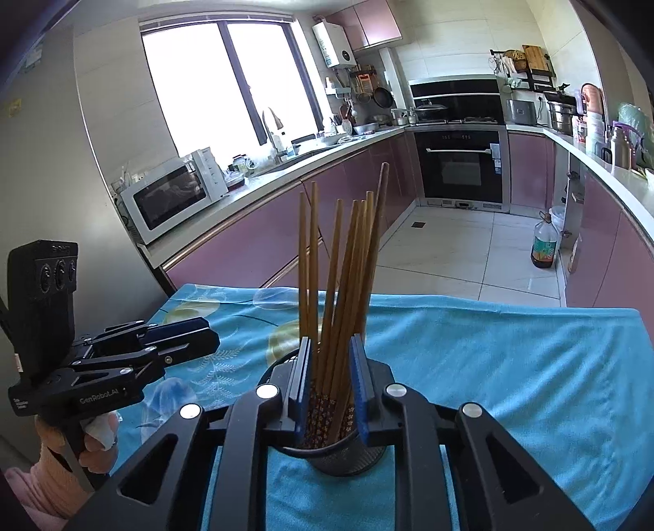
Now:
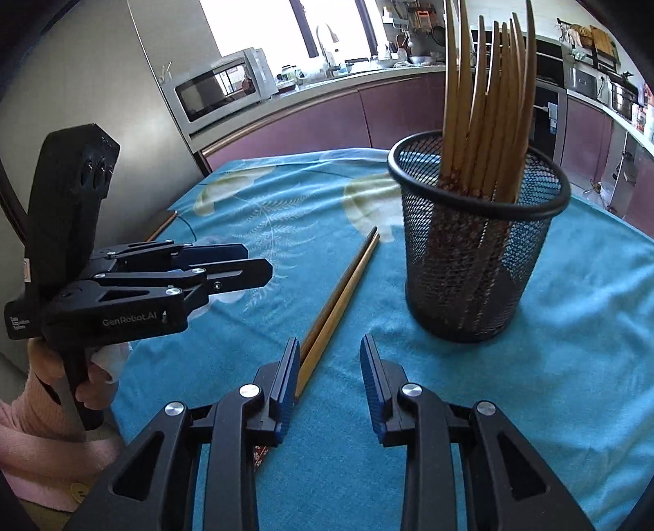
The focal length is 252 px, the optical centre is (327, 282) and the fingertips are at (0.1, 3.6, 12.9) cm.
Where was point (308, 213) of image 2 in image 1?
[242, 367]
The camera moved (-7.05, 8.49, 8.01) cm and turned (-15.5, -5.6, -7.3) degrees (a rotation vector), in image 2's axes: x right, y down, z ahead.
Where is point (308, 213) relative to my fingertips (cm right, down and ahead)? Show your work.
Match in image 1: (242, 367)
Lens distortion: too large to triangulate
Depth by eye ≈ 26.1 cm
Right of the camera ≈ -2.0 cm
Down from the camera ≈ -7.4 cm
Offset = (right, down, depth) − fingertips = (-2.0, -7.4, 26.1) − (0.1, 3.6, 12.9) = (-2.1, -11.0, 13.2) cm
Would the fingertips close on that exact spot? no
